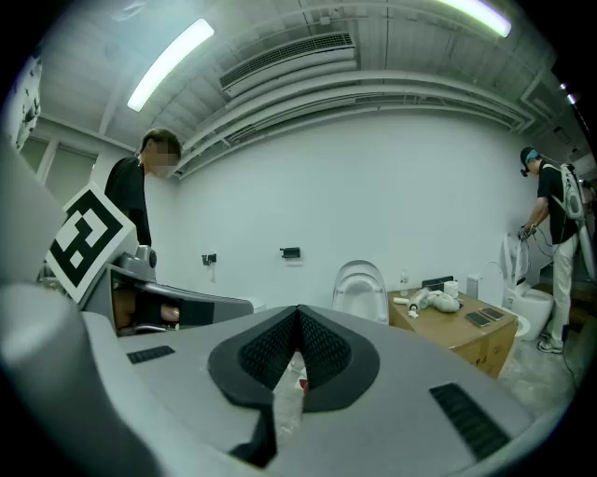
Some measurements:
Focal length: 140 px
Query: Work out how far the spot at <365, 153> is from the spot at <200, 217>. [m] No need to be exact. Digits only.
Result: 2.3
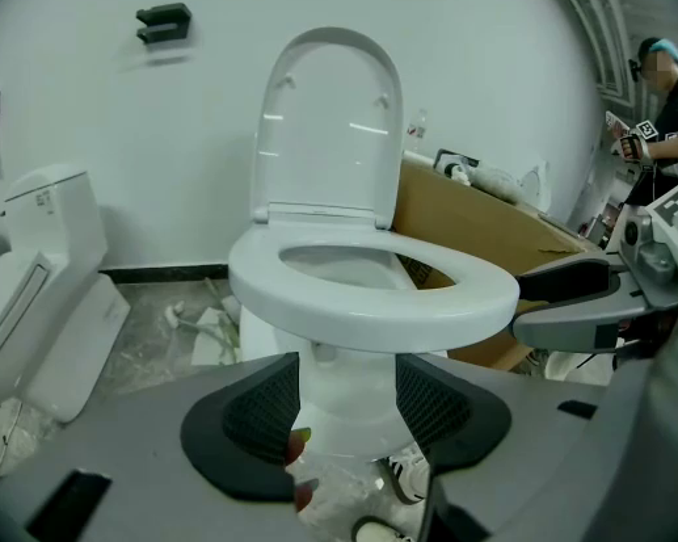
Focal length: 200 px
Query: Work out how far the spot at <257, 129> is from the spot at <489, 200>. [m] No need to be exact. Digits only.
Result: 0.5
